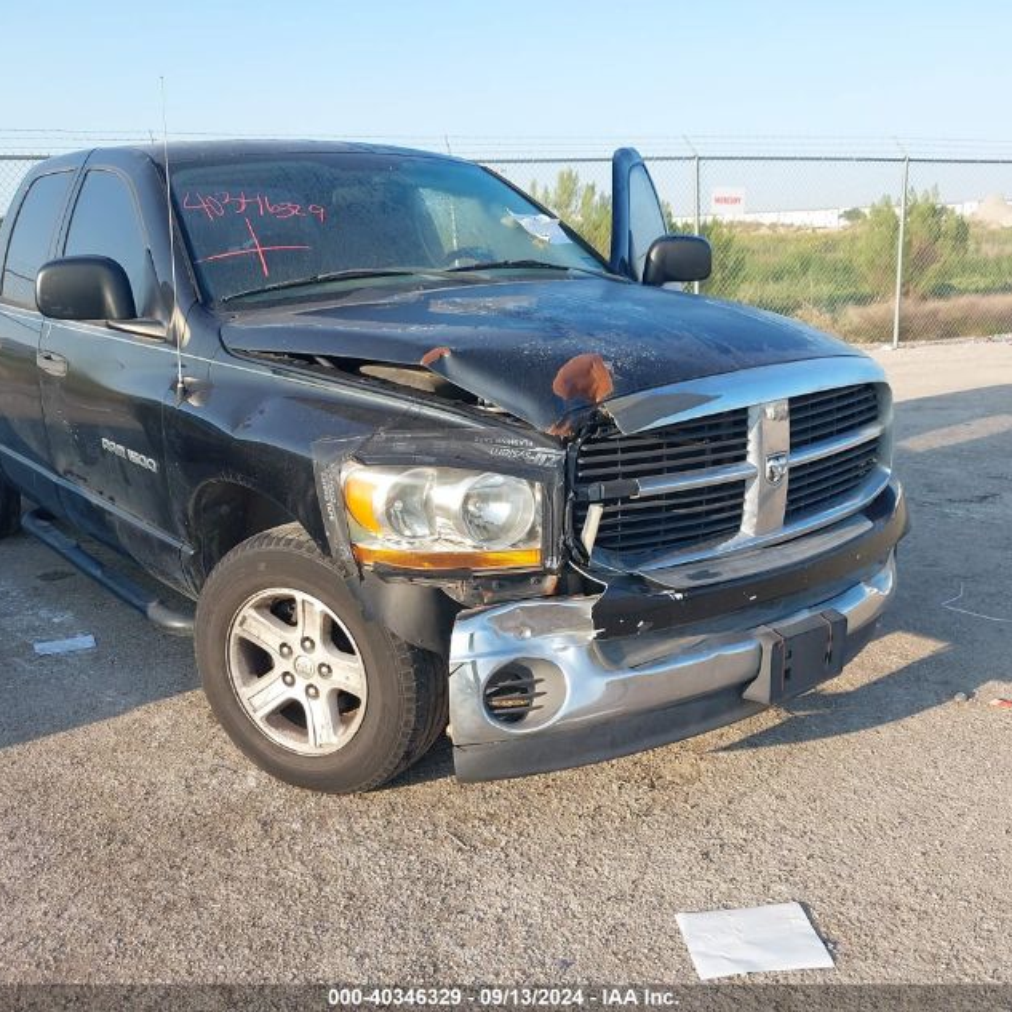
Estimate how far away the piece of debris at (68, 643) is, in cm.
487.1
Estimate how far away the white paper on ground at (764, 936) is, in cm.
281.4
